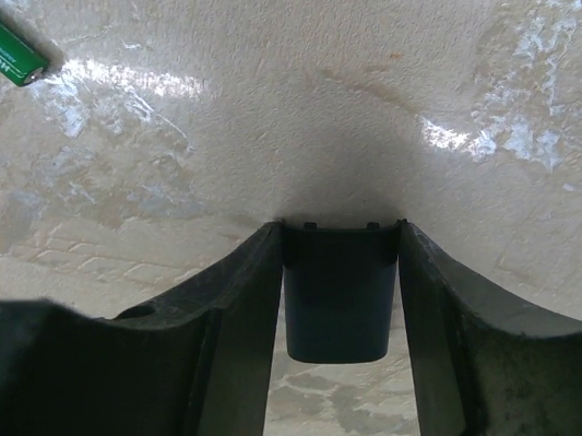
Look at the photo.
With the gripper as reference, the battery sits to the left.
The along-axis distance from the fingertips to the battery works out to 0.018 metres.
